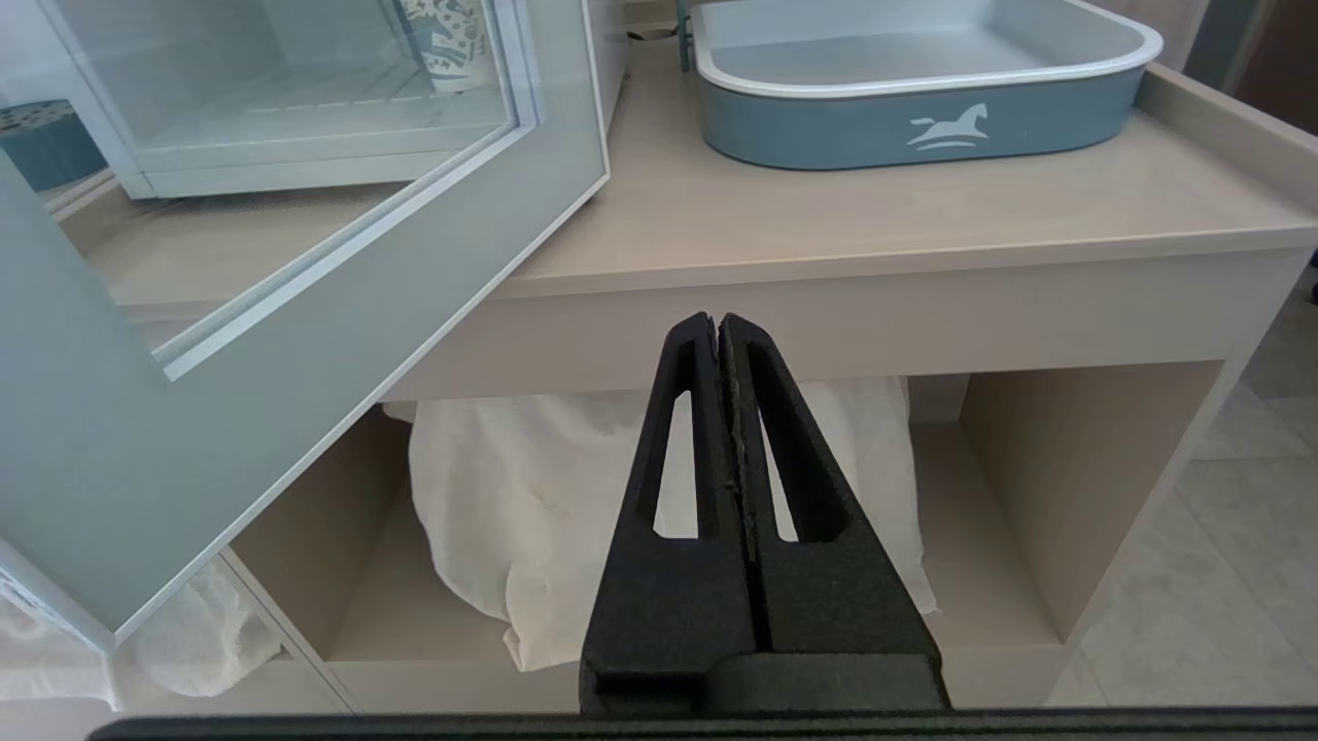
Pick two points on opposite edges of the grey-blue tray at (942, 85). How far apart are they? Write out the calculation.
Real size ~ 31.4 cm
Edge pixels: (698, 85), (1140, 85)
Size in pixels = 1140 - 698 = 442 px
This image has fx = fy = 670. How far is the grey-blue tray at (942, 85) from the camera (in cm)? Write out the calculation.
Depth = focal length * real size / size in pixels = 670 * 31.4 / 442 = 47.6 cm
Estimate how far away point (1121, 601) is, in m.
1.106
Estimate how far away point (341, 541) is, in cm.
80.1
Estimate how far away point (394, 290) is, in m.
0.305
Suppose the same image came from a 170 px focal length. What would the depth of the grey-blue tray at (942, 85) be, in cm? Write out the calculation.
Depth = focal length * real size / size in pixels = 170 * 31.4 / 442 = 12.1 cm
